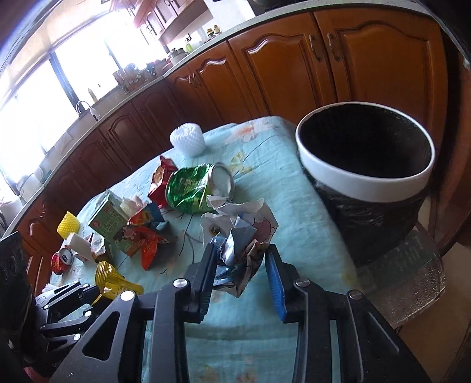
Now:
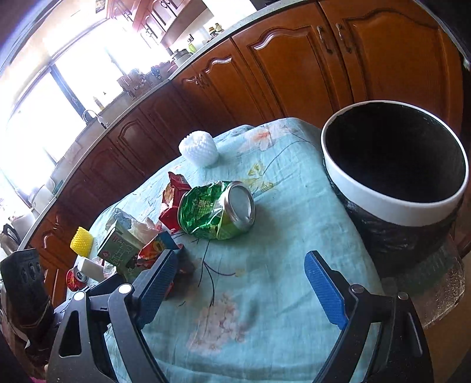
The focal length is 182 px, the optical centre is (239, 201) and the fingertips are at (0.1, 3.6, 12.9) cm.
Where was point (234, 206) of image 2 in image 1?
[215, 181]
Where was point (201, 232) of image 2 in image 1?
[185, 206]
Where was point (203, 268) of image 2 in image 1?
[185, 238]
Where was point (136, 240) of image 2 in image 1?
[125, 215]
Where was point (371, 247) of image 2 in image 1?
[338, 219]
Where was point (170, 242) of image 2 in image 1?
[157, 213]
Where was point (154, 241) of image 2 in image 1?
[143, 210]
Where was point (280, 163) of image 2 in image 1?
[259, 152]
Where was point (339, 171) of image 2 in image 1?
[308, 153]
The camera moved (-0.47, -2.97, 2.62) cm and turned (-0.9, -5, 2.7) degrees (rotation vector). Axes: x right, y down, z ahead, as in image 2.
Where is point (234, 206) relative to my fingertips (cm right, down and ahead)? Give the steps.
Match in image 1: (215, 181)
Lens distortion: small
With the camera's turn undone = (215, 181) rotated by (0.9, 5, -2.7) degrees = (230, 179)
Shift in y = 179 - 206 = -27 px
Pixels from centre = 179 - 201 = -22 px
Depth = (focal length * move down - pixels from centre * move ahead) / shift = (182 * (-2.97) - (-22) * 2.62) / (-27) = (-540.54 - (-57.64)) / (-27) = -482.9 / (-27) = 17.9 cm
Right of the camera = (x - centre x) * depth / focal length = (234 - 239) * 17.9 / 182 = -0.5 cm
Down from the camera = (y - centre y) * depth / focal length = (206 - 201) * 17.9 / 182 = 0.5 cm
From the fingertips = (right, down, depth) - fingertips = (-0.5, 0.5, 17.9) - (0.1, 3.6, 12.9) = (-0.6, -3.1, 5.0) cm
Between the fingers? no
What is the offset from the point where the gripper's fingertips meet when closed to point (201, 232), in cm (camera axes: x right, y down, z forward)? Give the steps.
Match in image 1: (185, 206)
Lens distortion: small
With the camera's turn undone = (185, 206) rotated by (0.9, 5, -2.7) degrees = (202, 205)
Shift in y = 205 - 232 = -27 px
Pixels from centre = 205 - 201 = 4 px
Depth = (focal length * move down - pixels from centre * move ahead) / shift = (182 * (-2.97) - 4 * 2.62) / (-27) = (-540.54 - 10.48) / (-27) = -551.02 / (-27) = 20.4 cm
Right of the camera ≈ -4.4 cm
Down from the camera ≈ 3.6 cm
From the fingertips = (right, down, depth) - fingertips = (-4.4, 3.6, 20.4) - (0.1, 3.6, 12.9) = (-4.5, 0.0, 7.5) cm
Between the fingers? no
